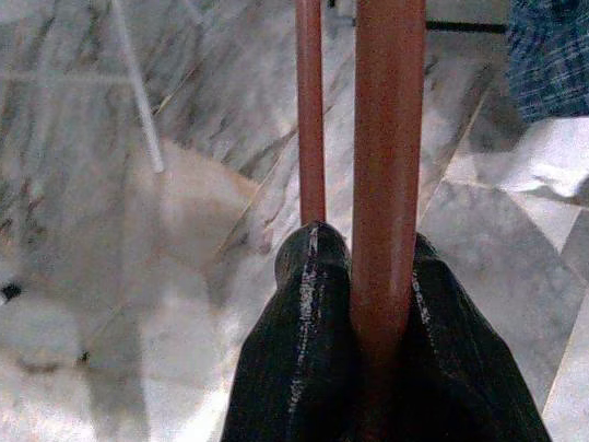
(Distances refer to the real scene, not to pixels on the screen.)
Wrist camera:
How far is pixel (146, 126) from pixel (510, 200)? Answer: 682 mm
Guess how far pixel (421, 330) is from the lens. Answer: 60 mm
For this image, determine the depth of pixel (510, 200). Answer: 787 mm
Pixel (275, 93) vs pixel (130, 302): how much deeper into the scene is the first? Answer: 125 mm
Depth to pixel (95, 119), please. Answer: 961 mm
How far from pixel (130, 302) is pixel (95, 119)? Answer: 413 mm
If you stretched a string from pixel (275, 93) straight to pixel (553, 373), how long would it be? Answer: 728 mm
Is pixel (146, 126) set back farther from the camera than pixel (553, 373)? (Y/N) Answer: Y
